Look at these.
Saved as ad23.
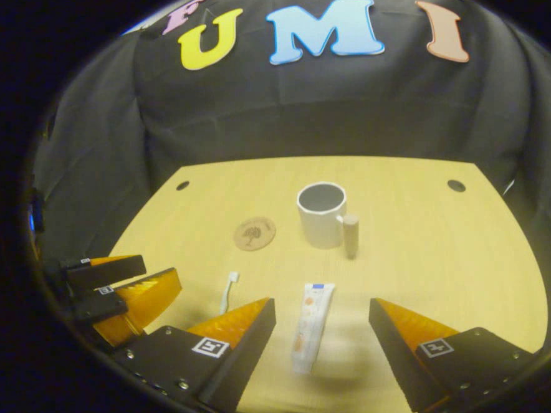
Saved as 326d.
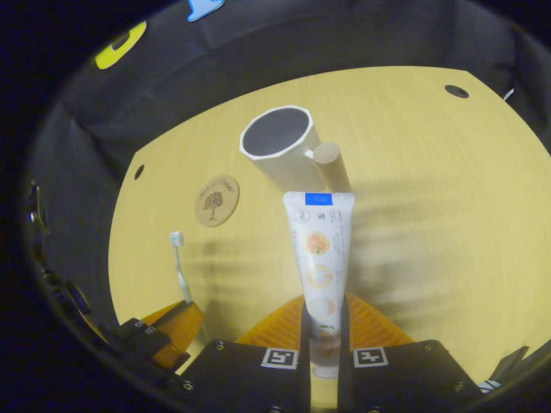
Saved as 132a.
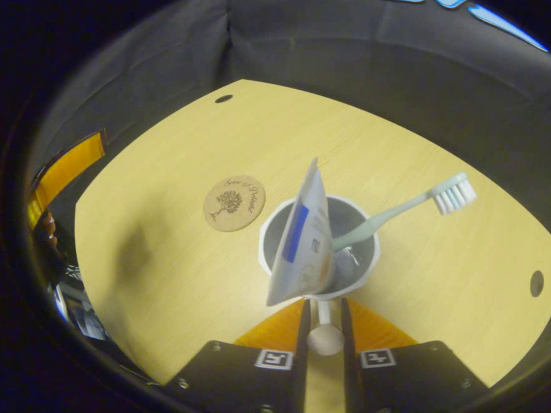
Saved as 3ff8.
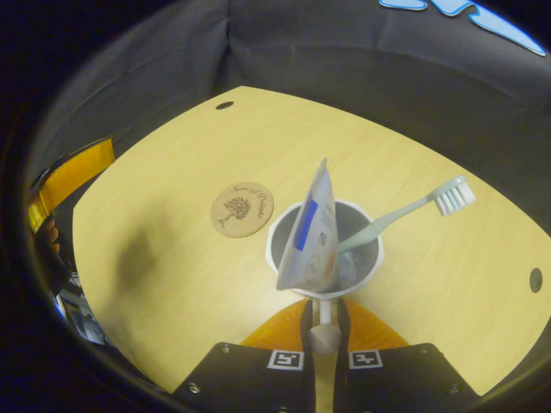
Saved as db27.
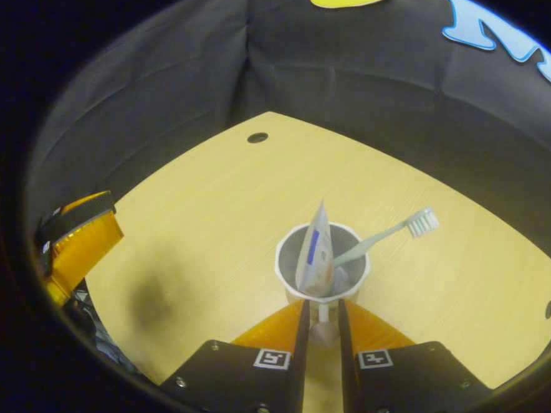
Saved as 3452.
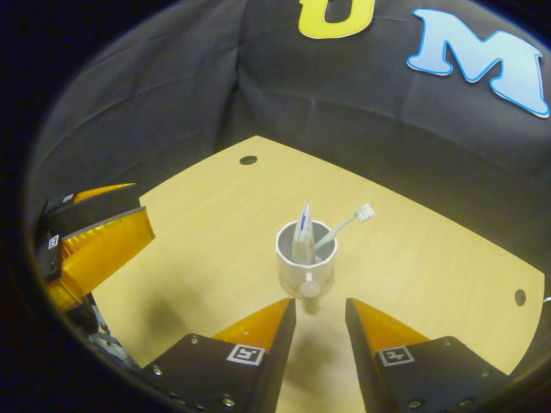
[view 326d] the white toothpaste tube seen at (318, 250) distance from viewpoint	10 centimetres.
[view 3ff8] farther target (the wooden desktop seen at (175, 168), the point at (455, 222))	The wooden desktop seen at (175, 168).
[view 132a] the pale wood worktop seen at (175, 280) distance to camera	23 centimetres.
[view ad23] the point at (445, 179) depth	42 centimetres.
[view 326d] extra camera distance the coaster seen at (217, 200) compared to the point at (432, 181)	11 centimetres.
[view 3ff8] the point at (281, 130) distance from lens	41 centimetres.
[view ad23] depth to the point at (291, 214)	42 centimetres.
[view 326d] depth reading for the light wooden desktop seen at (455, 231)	16 centimetres.
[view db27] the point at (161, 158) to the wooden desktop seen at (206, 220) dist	67 centimetres.
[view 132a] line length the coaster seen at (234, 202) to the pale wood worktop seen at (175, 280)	15 centimetres.
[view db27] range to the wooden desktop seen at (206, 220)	34 centimetres.
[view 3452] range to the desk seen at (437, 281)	25 centimetres.
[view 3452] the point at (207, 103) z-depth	80 centimetres.
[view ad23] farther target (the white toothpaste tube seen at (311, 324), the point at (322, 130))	The point at (322, 130).
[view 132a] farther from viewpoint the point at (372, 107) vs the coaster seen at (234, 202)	The point at (372, 107).
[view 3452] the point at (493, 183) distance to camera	26 centimetres.
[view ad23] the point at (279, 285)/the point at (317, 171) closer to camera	The point at (279, 285).
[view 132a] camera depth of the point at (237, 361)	6 centimetres.
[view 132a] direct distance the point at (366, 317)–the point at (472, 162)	43 centimetres.
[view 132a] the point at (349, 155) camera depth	30 centimetres.
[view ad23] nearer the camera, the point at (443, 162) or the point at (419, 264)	The point at (419, 264).
